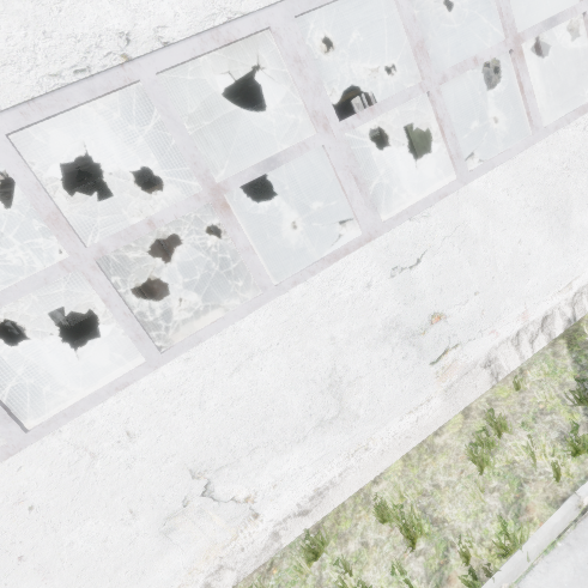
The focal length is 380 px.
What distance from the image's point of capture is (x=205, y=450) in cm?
423

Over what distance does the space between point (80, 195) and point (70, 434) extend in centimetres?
1874

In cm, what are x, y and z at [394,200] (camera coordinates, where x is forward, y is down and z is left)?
(1622, -411, -444)

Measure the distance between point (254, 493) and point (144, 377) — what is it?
185cm

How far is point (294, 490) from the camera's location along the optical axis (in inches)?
182

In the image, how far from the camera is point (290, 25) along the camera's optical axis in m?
3.57

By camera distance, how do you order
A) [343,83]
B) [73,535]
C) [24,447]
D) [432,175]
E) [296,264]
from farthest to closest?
1. [343,83]
2. [296,264]
3. [432,175]
4. [73,535]
5. [24,447]

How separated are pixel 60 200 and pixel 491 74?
3070cm

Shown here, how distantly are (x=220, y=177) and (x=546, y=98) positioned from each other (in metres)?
15.5

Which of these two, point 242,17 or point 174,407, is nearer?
point 242,17

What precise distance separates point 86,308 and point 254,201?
33.6 feet

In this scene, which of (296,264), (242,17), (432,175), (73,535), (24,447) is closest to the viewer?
(242,17)

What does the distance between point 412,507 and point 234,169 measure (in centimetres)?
1979

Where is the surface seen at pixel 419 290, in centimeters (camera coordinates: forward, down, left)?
(453, -5, -154)

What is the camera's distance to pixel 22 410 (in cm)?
1095

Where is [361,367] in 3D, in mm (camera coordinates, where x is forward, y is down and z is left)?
(4531, 853, -810)

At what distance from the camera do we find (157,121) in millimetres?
14029

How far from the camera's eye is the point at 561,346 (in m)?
5.12

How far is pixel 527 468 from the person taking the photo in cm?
399

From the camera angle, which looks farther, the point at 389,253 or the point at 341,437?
the point at 341,437

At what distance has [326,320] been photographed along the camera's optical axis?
4286mm

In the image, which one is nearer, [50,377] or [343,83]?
[50,377]

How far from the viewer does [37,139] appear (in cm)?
1017
